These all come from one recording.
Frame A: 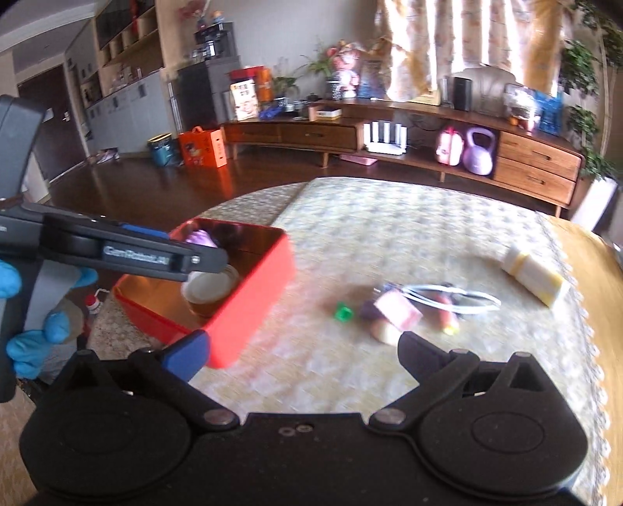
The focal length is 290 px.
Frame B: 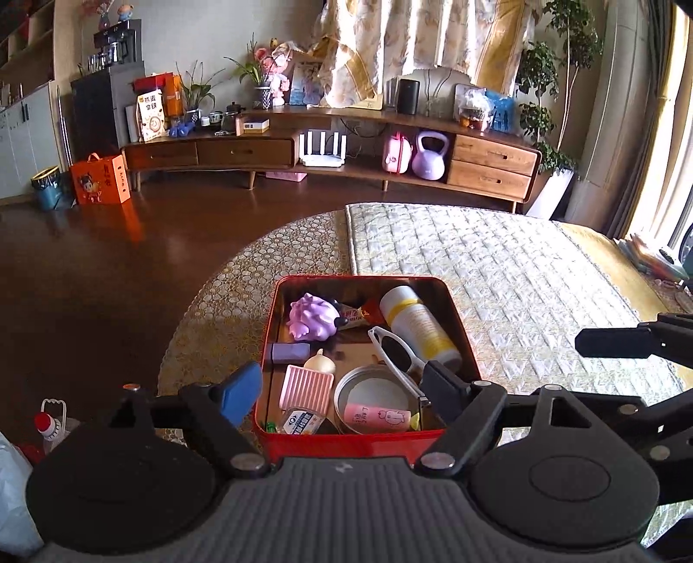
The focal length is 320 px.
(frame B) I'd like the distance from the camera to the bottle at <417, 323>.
Approximately 0.31 metres.
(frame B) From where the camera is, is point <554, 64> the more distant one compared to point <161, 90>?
No
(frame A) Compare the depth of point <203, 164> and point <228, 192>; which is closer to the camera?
Pretty sure it's point <228, 192>.
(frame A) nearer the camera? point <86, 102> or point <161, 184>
Point <161, 184> is nearer.
